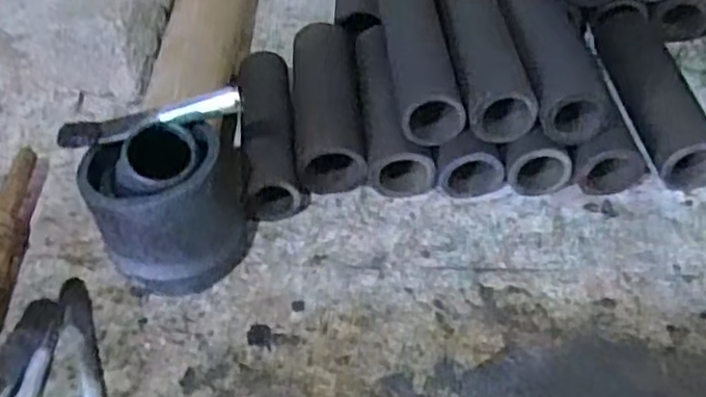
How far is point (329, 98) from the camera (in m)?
0.647
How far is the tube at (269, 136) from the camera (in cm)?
64.8
